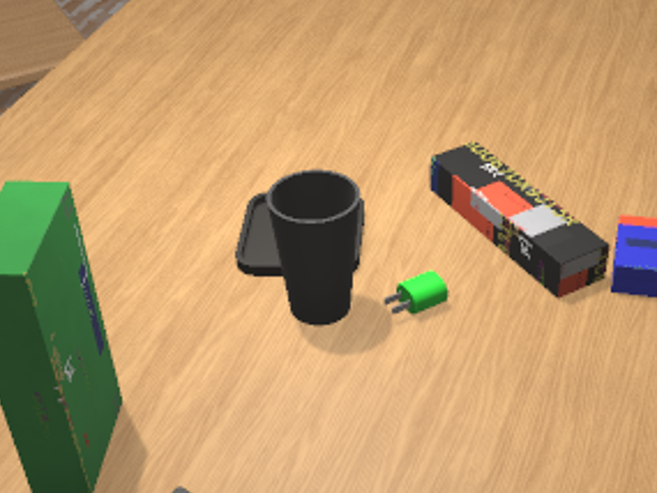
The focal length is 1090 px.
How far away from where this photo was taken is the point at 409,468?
27.85 inches

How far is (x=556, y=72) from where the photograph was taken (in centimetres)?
112.5

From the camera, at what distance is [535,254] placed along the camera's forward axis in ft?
2.778

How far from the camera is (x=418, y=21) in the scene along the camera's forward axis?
1.230 meters

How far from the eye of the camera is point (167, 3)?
1.296 metres

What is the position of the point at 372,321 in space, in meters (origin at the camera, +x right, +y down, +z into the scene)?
(0.033, 0.057, 0.829)

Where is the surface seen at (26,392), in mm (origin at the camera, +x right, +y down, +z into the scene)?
(-180, 87, 642)

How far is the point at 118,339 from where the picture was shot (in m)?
0.825

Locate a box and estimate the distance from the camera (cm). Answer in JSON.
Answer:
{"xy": [42, 335], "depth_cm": 61.2}

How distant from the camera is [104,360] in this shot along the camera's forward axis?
28.65 inches

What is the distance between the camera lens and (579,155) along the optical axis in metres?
1.001

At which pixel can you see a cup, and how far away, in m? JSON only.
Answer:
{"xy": [316, 245], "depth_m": 0.772}
